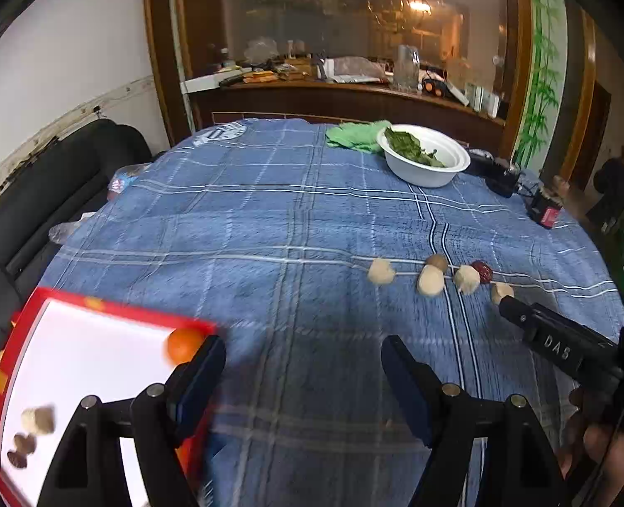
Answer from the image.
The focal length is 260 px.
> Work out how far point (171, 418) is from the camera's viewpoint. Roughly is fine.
roughly 6cm
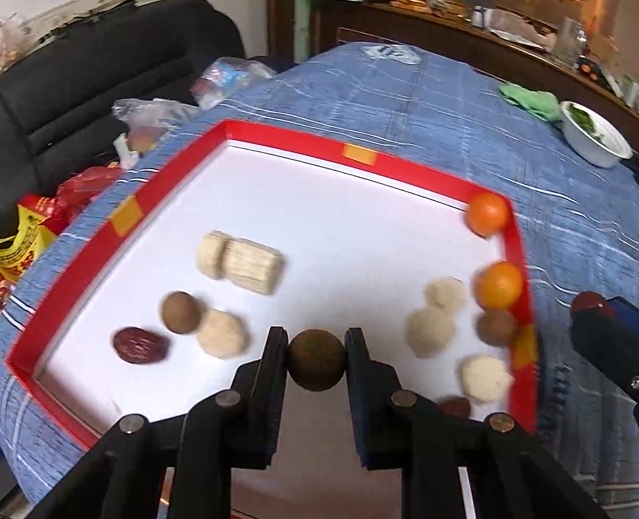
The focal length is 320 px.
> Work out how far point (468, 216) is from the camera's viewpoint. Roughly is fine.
roughly 23cm
